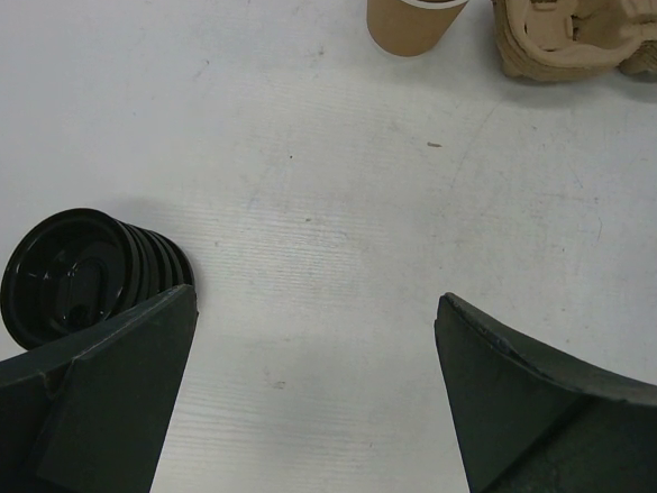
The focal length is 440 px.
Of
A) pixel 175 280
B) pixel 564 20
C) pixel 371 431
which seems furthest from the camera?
pixel 564 20

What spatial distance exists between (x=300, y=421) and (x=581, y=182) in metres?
0.306

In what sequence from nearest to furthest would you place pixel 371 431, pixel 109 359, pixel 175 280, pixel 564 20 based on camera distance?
1. pixel 109 359
2. pixel 175 280
3. pixel 371 431
4. pixel 564 20

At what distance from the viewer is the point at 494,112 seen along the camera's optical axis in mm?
378

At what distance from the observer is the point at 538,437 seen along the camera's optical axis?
0.074m

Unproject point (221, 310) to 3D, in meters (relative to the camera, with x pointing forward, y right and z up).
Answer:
(0.343, -0.083, -0.050)

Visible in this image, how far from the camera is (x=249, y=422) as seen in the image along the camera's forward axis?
0.333 meters

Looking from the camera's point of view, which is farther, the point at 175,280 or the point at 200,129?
the point at 200,129

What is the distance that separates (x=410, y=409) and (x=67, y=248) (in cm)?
27.0

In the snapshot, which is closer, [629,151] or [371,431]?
[371,431]

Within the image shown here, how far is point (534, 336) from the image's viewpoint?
0.355 meters

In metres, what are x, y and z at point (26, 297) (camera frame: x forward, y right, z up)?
(0.270, -0.186, -0.031)

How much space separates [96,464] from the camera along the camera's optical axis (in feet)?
0.289

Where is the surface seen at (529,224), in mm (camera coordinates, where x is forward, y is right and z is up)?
(367, 168, 19)

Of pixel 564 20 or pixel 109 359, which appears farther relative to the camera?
pixel 564 20

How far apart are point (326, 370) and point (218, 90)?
24.4cm

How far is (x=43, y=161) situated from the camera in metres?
0.350

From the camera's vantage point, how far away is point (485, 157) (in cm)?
37.2

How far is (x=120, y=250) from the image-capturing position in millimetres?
265

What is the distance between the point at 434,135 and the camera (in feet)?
1.221

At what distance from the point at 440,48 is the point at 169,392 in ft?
1.193

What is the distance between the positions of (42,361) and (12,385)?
0.018 m

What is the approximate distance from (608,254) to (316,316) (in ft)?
0.821
